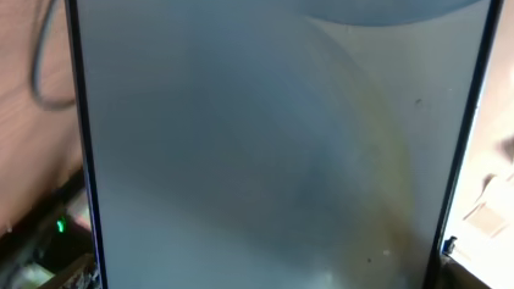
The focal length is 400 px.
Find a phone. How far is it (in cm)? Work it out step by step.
Position in the image: (283, 33)
Endpoints: (82, 135), (466, 135)
Apparent size = 466 - 82 = 384 px
Physical size ≈ 7.7 cm
Distance = focal length * physical size / apparent size = 400 * 7.7 / 384 = 8.0 cm
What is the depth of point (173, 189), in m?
0.085
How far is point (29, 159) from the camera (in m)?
0.358
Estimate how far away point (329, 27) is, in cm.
7.3
